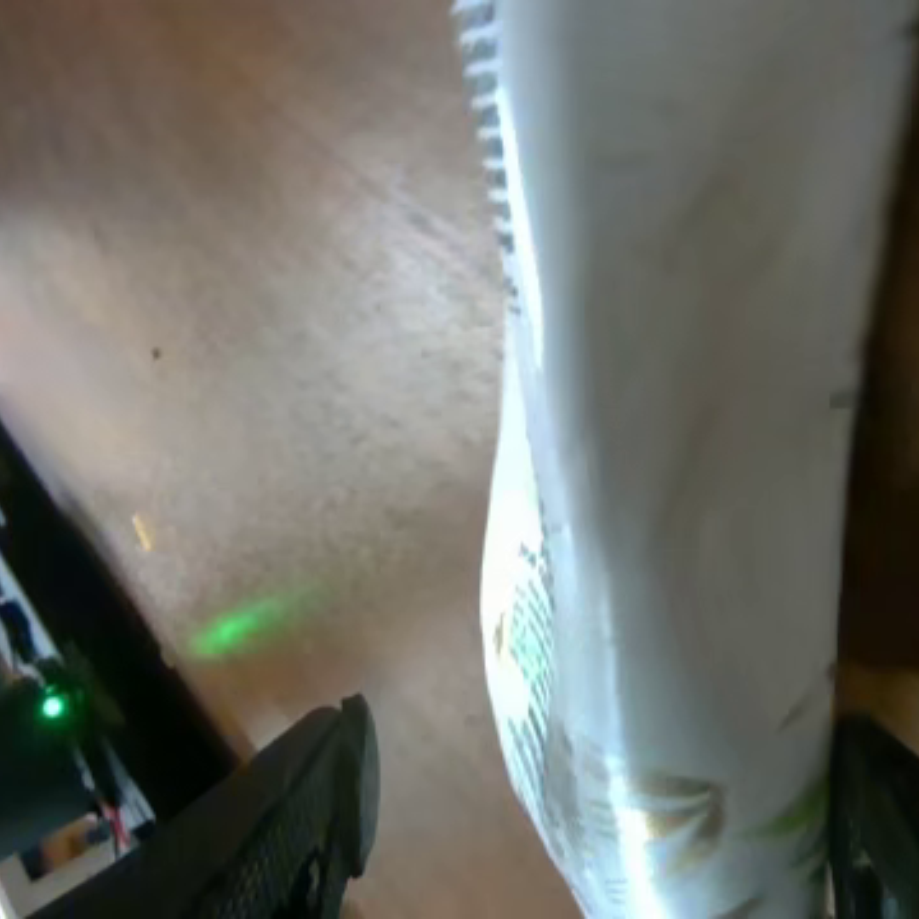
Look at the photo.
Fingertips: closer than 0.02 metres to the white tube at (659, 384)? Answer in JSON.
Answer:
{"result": false}
